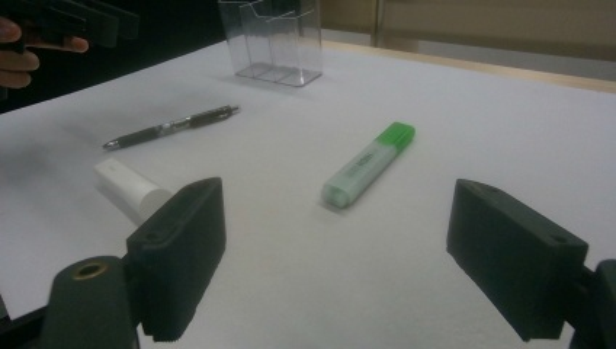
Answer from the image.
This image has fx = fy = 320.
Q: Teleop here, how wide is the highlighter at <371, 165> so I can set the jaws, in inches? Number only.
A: 0.9
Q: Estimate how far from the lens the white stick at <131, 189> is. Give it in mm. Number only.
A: 236
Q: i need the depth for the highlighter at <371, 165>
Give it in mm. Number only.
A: 250
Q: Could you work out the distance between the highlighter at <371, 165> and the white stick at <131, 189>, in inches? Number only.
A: 7.2
